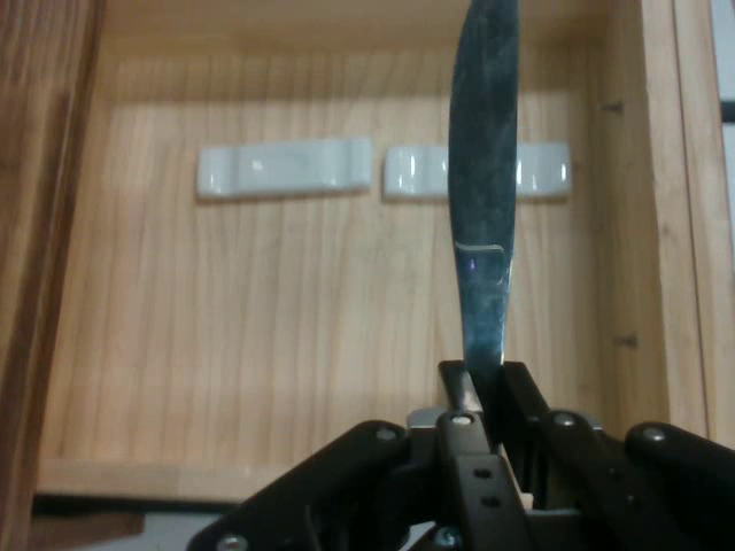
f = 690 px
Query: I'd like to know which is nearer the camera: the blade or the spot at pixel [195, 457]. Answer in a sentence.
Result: The blade is closer.
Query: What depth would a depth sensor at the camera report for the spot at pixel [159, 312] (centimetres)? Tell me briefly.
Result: Roughly 44.0 cm from the viewpoint.
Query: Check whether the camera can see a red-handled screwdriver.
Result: no
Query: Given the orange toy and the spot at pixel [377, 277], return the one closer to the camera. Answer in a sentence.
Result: I don't see any orange toy in this image.
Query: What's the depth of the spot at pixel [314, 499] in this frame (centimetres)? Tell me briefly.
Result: Around 11.1 cm.
